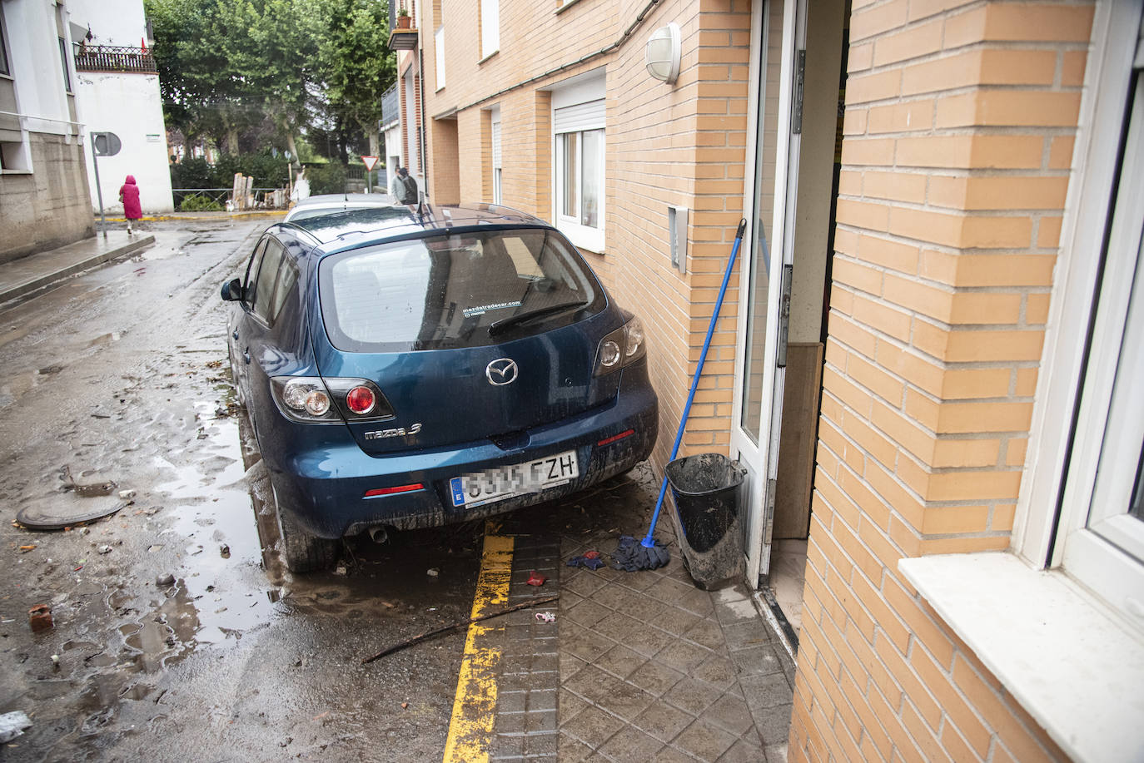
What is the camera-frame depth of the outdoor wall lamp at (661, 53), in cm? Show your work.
Opposite edges: (671, 22), (671, 84)
True span across the view ≈ 33.1 cm
Apparent span = 84 - 22 = 62 px
Focal length ≈ 790 px
Distance = focal length · true span / apparent span = 790 · 33.1 / 62 = 421.8 cm
